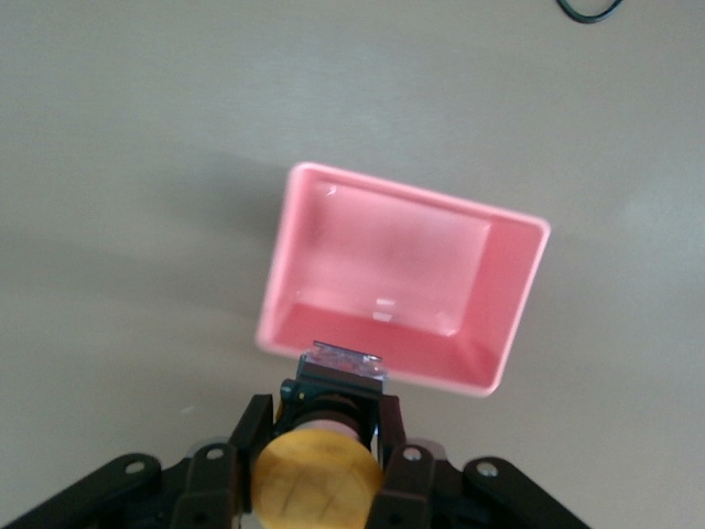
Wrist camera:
**i need the depth for the yellow button at (320, 477)
A. 4.5 inches
B. 7.6 inches
C. 12.8 inches**
A. 4.5 inches

**How far from the yellow button at (320, 477) is the surface at (525, 294)?
A. 25.7 inches
B. 6.9 inches
C. 13.3 inches**
B. 6.9 inches

**Depth of the surface at (151, 93) from the viewer?
A. 6.1 inches
B. 10.9 inches
C. 3.4 inches
D. 19.4 inches**
B. 10.9 inches

**With the surface at (525, 294) as zero, what's the depth of the surface at (546, 300)?
A. 1.5 inches
B. 0.8 inches
C. 2.8 inches
D. 5.2 inches**
C. 2.8 inches

**What's the 3D distance the surface at (546, 300) to the surface at (554, 92)?
A. 5.8 inches
B. 3.2 inches**
A. 5.8 inches

**If you measured straight from the surface at (532, 258) to the surface at (539, 21) with a ruler, what would you get?
A. 6.2 inches
B. 1.8 inches
C. 3.4 inches
D. 1.0 inches**
A. 6.2 inches

**The surface at (657, 179): more than 7.1 inches from the lens or not?
A. No
B. Yes**
B. Yes

**Is the surface at (554, 92) nearer to the point the photo was taken from than the surface at (532, 258)?
A. No
B. Yes**
A. No

